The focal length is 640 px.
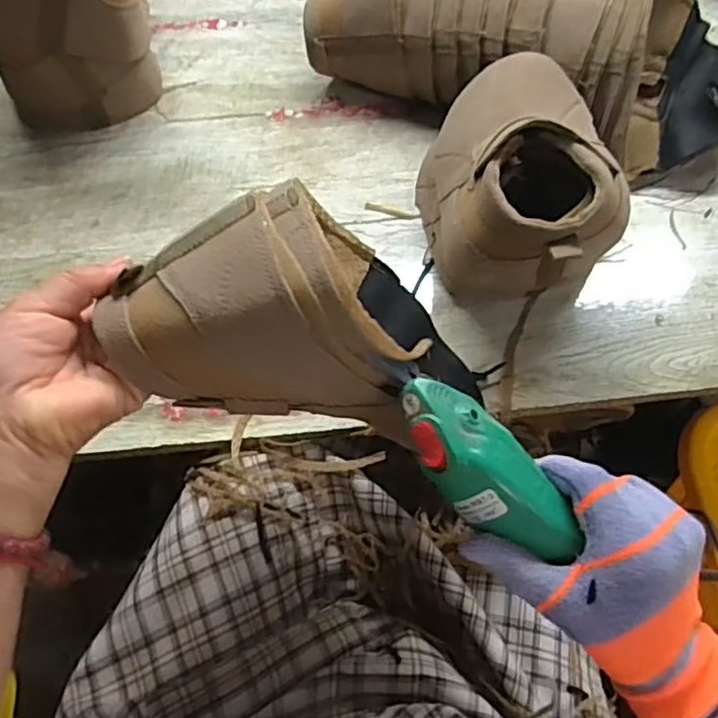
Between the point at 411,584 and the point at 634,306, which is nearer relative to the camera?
the point at 411,584

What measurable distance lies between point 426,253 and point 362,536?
264 millimetres

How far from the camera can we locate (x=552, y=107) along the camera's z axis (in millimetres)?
548

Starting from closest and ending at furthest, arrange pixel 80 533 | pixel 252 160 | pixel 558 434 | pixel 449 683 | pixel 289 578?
pixel 449 683 < pixel 289 578 < pixel 252 160 < pixel 80 533 < pixel 558 434

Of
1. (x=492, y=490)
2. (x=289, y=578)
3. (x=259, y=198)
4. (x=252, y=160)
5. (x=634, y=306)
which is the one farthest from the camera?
(x=252, y=160)

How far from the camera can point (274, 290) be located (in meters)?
0.304

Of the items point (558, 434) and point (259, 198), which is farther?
point (558, 434)

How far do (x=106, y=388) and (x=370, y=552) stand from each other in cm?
27.7

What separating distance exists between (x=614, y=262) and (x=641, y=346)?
101 millimetres

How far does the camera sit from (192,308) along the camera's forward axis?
31.6 cm

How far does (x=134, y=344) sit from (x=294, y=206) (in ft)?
0.349

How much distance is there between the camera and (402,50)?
0.645 meters

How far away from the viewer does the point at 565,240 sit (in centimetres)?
42.9

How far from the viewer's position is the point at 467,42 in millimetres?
618

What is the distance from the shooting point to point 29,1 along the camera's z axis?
55.0 cm

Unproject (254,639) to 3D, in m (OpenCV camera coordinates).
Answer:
(-0.076, 0.205, 0.476)

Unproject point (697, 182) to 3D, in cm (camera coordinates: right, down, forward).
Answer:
(35.7, -18.6, 66.0)

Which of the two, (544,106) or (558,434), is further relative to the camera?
(558,434)

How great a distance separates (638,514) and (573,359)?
0.257m

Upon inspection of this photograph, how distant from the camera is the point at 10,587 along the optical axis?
30.9 centimetres

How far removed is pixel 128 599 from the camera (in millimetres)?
480

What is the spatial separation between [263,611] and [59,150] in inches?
20.06

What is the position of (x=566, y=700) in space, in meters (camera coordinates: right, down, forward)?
(0.149, 0.245, 0.454)
